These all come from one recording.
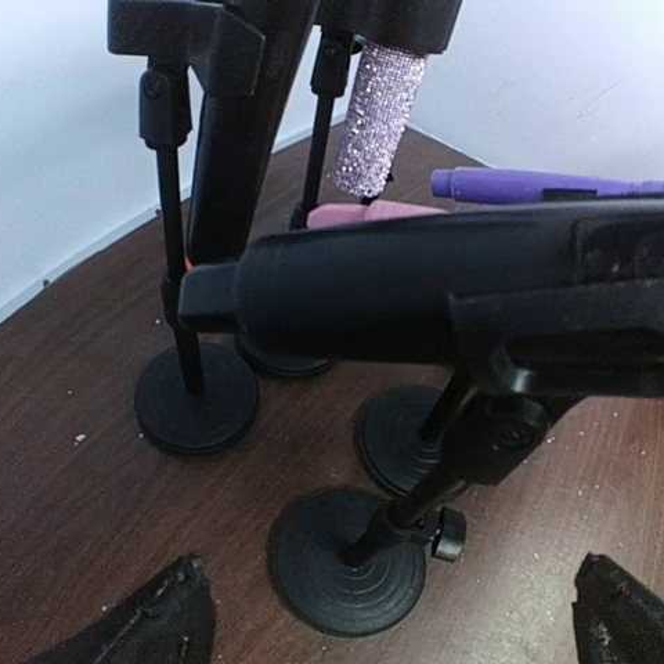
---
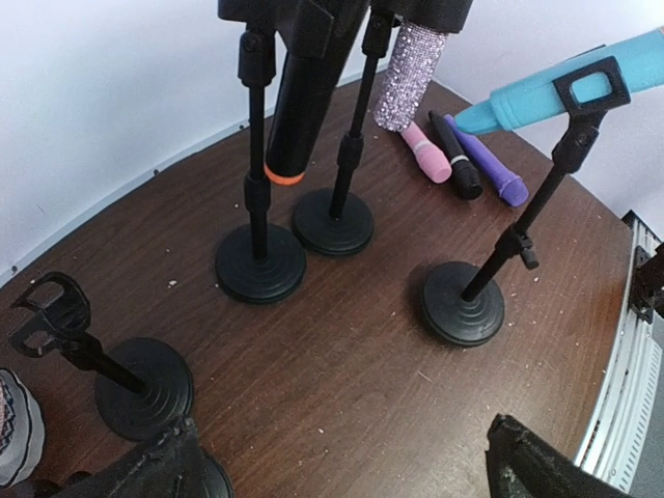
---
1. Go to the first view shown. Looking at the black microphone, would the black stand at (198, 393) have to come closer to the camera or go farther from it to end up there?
closer
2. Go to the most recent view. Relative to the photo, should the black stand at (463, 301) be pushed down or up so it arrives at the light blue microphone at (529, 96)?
up
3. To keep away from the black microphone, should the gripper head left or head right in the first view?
right
